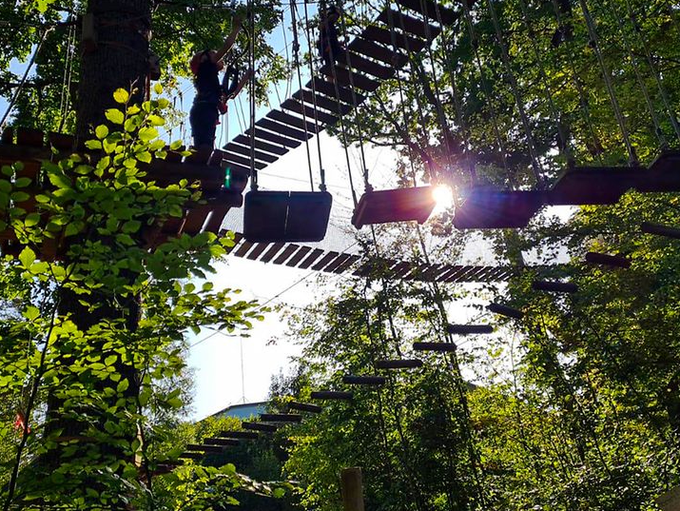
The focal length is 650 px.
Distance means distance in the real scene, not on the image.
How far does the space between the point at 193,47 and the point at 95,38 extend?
4818mm

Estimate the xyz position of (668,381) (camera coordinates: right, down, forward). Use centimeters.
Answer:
(431, 165, 859)

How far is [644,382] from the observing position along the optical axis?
326 inches

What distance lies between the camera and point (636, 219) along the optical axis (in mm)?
7853

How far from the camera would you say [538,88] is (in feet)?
32.4

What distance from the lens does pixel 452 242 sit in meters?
9.09

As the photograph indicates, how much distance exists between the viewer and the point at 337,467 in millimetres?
7867

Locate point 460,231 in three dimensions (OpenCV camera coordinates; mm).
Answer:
(1734, -345, 9284)

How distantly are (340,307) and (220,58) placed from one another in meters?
4.00

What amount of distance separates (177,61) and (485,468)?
20.0 feet

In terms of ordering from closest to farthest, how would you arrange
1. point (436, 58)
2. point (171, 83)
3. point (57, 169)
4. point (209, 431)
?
point (57, 169) → point (171, 83) → point (436, 58) → point (209, 431)

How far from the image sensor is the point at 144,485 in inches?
66.4

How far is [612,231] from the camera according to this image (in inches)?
331

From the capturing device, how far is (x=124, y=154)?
5.79 feet

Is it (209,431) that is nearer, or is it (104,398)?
(104,398)

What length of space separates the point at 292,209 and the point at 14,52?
5.72 m

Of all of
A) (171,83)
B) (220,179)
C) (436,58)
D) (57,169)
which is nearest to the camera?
(57,169)

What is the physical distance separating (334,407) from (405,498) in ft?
4.60

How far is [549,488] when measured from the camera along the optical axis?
6.13 meters

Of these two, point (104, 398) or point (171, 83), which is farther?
point (171, 83)

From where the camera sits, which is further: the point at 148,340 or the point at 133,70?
the point at 133,70

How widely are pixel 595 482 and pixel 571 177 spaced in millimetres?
3803

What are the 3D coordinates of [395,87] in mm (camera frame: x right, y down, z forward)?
(1004, -3067, 11672)
